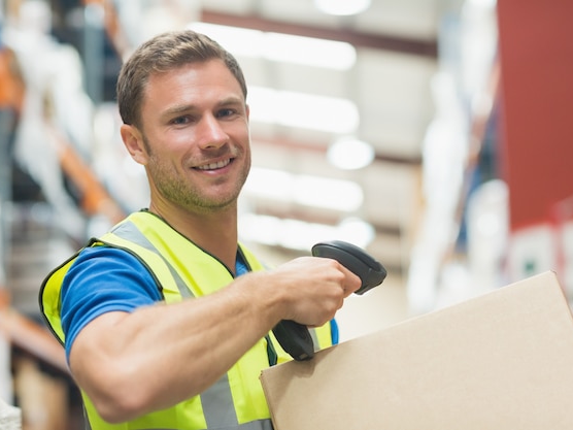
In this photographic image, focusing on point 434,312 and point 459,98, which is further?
point 459,98

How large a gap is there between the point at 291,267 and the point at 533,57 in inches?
220

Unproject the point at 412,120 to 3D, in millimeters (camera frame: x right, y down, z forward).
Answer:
(1868, -1403, 14188)

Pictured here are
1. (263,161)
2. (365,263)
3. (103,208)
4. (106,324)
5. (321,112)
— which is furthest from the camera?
(263,161)

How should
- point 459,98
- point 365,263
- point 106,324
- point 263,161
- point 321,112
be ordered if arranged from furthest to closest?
1. point 263,161
2. point 321,112
3. point 459,98
4. point 365,263
5. point 106,324

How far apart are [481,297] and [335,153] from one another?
547 inches

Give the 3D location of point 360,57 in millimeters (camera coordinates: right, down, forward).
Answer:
(951, -2034, 12375)

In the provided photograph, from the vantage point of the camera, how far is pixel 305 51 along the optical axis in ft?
41.5

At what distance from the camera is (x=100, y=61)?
7.23 m

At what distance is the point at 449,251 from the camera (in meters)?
11.3

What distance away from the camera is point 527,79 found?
6556 millimetres

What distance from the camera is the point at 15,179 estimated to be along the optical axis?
6.10 m

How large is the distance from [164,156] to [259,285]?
39 centimetres

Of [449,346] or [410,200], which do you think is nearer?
[449,346]

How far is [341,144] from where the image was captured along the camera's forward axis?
48.9ft

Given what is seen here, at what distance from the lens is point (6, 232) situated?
4625 millimetres

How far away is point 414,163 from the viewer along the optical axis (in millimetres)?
15654

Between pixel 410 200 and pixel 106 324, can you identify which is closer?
pixel 106 324

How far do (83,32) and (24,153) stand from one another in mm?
1723

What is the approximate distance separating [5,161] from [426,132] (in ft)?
33.9

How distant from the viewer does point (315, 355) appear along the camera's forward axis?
1420mm

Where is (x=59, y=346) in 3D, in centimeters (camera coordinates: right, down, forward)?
(-142, 82, 601)

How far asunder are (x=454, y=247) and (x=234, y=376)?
9927 mm
